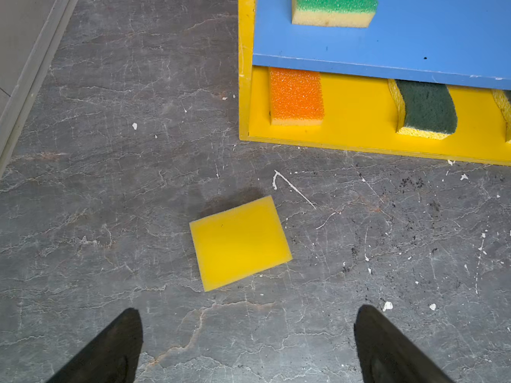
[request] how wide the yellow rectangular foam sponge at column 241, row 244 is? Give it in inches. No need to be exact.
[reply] 4 inches
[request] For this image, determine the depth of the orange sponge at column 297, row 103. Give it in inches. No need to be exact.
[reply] 13 inches
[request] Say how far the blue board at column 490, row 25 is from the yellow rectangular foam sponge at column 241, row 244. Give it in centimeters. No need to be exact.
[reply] 31 centimeters
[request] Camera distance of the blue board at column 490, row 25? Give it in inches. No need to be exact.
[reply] 9 inches
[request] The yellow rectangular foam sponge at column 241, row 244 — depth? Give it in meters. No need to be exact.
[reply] 0.28 meters
